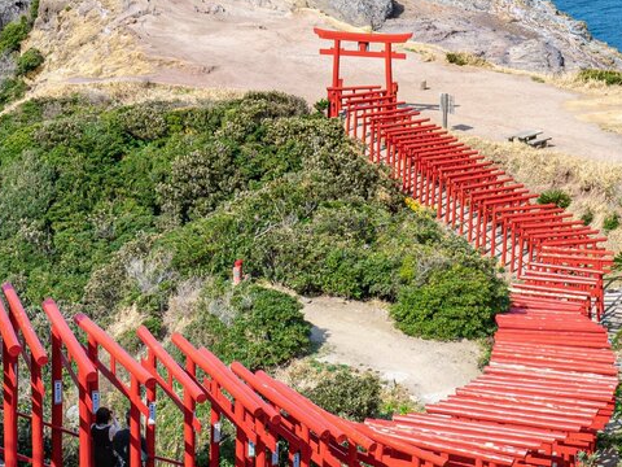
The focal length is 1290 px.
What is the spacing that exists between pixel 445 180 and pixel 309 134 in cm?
438

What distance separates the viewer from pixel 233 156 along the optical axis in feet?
112

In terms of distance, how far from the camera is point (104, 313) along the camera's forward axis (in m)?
27.6

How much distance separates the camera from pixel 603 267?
27.8m

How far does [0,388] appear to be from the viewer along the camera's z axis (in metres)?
21.6

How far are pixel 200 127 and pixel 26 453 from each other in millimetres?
19951

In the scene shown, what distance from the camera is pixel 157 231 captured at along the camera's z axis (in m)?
31.6

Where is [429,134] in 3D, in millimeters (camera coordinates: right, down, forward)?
(3190, -2666, 34763)

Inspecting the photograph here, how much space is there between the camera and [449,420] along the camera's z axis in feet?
58.6

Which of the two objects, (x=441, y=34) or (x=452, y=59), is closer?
(x=452, y=59)

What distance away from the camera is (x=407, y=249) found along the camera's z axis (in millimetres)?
26765

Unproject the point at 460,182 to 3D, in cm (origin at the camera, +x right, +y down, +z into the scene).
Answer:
(367, -126, 3170)

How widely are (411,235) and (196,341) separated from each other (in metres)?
6.27

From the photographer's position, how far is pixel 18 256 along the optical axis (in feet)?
105

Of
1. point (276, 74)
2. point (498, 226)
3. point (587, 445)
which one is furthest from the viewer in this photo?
point (276, 74)

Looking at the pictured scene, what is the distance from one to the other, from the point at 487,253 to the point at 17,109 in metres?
19.1

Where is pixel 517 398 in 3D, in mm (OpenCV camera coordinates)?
(3090, 2470, 19222)

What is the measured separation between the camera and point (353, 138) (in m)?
35.0

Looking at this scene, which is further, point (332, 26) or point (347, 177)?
point (332, 26)

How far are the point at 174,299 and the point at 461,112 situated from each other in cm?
1665

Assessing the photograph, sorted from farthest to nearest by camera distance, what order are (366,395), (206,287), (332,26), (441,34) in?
(441,34) → (332,26) → (206,287) → (366,395)

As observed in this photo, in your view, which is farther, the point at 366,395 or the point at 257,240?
the point at 257,240

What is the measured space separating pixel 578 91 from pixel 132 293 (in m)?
21.7
